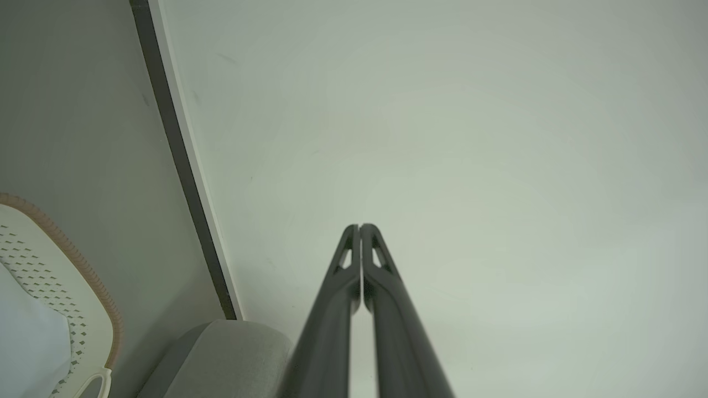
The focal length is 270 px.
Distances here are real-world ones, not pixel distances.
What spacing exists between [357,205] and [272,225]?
253 mm

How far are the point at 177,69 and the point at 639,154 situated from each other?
3.655ft

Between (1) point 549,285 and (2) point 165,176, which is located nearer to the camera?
(2) point 165,176

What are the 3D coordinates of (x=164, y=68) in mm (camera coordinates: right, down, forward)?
(-427, -322, 583)

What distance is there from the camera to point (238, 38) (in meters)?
0.560

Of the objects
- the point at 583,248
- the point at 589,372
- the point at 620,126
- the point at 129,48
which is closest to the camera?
the point at 129,48

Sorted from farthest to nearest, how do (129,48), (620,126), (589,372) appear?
(589,372) > (620,126) > (129,48)

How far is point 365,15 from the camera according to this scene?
53.4 centimetres

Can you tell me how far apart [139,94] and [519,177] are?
0.917 meters

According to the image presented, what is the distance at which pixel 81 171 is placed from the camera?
454 millimetres

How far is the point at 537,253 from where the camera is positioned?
78.3cm

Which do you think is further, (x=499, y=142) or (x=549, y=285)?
(x=549, y=285)

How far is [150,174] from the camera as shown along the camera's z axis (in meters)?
0.616

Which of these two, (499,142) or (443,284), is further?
(443,284)

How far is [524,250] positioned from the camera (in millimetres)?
781

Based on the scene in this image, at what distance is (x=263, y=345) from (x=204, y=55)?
2.260 ft

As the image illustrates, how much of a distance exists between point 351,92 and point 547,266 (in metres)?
0.762

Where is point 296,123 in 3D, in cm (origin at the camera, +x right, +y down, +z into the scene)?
(-13.9, -21.0, 64.0)

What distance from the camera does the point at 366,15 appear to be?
53.4 centimetres

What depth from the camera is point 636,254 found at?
0.757 m

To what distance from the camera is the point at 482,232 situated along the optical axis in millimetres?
761

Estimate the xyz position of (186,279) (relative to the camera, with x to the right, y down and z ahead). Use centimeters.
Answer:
(-48.0, 19.6, 75.8)

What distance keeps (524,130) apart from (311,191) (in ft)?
1.783
